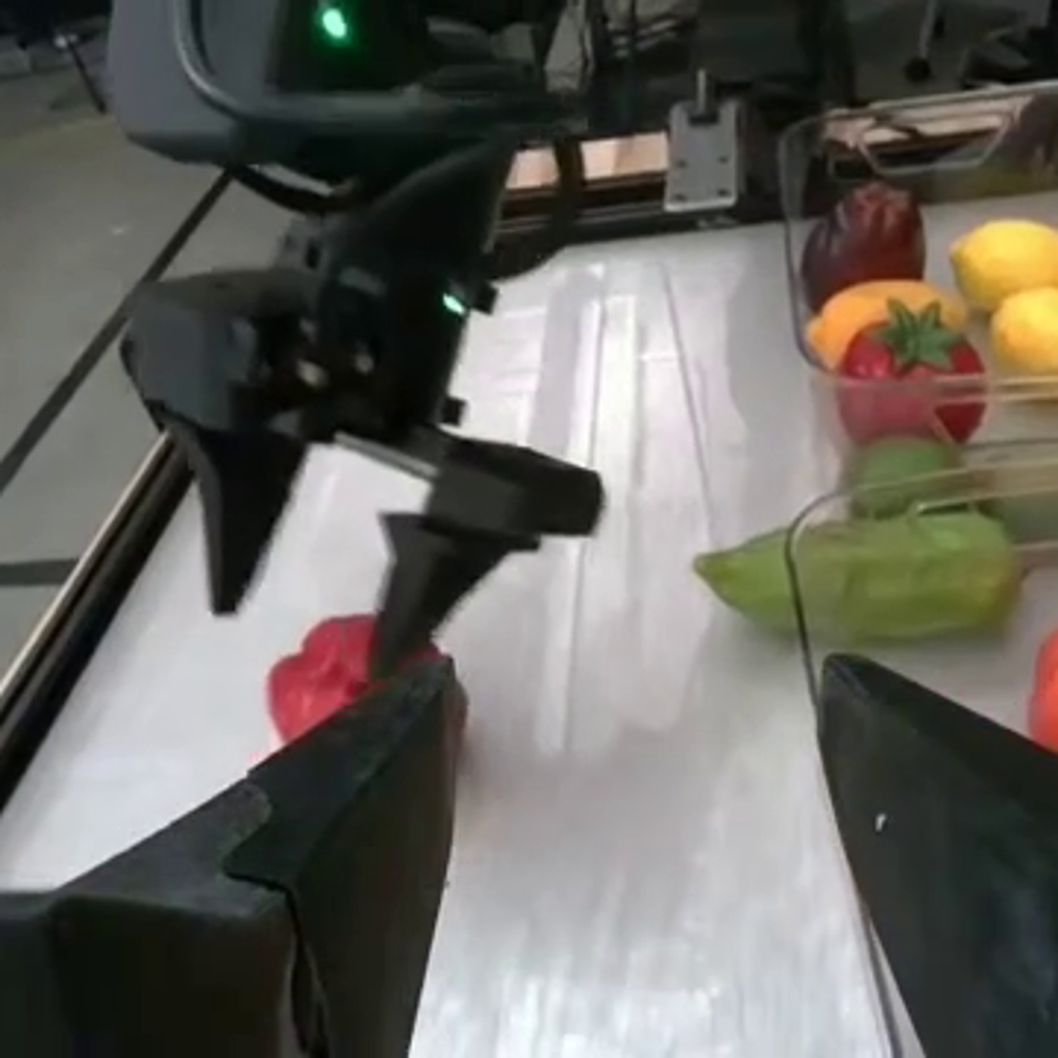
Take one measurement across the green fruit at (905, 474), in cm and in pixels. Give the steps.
Physical size: about 4.4 cm
Opposite edges: (844, 482), (952, 469)
Apparent size = sqrt((952 - 844)^2 + (482 - 469)^2) = 109 px
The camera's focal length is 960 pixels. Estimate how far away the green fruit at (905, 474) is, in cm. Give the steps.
Depth = focal length * physical size / apparent size = 960 * 4.4 / 109 = 38.8 cm
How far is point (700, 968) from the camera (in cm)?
31.1
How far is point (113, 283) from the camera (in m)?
2.713
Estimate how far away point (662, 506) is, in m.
0.474
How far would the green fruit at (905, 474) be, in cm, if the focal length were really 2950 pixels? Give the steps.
Depth = focal length * physical size / apparent size = 2950 * 4.4 / 109 = 119.1 cm
